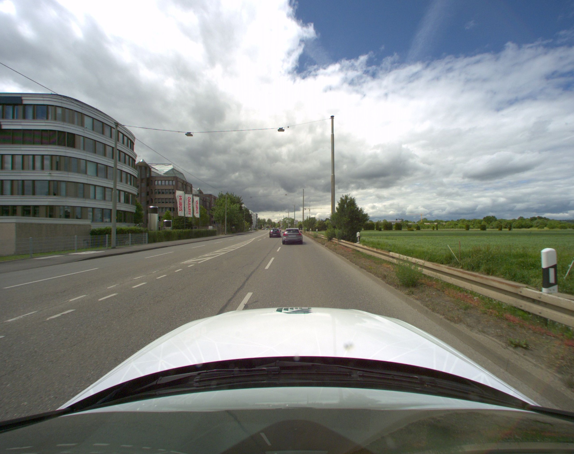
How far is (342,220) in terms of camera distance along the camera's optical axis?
44.8ft

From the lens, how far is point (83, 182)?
31.6 metres

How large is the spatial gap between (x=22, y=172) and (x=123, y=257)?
1292 inches

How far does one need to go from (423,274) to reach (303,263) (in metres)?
4.56

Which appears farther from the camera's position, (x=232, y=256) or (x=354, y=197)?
(x=354, y=197)

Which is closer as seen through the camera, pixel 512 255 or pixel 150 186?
pixel 512 255

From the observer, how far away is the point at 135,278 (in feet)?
22.3

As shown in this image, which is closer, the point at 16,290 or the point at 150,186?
the point at 16,290

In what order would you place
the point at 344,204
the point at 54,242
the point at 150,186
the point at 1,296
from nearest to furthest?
the point at 1,296 < the point at 344,204 < the point at 54,242 < the point at 150,186

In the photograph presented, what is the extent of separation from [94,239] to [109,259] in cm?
1370

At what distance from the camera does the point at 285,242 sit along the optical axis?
2127 centimetres

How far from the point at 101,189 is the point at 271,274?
4091 centimetres

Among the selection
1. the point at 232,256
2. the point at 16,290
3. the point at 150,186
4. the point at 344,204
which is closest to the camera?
the point at 16,290

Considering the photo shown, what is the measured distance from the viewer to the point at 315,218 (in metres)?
43.6

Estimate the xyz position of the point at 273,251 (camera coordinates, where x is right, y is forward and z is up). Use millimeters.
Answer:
(-1122, 14026, -1636)

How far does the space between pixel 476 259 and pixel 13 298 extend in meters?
17.8

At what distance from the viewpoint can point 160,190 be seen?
71.6 m

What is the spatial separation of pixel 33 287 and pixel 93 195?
3595 cm

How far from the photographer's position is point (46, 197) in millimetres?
29534

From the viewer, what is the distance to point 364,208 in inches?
535

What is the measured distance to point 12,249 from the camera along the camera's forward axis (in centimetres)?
1562

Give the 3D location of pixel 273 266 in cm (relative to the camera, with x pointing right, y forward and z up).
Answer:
(-70, 838, -158)

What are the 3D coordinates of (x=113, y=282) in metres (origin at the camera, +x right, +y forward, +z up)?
(-5.22, 6.32, -1.65)
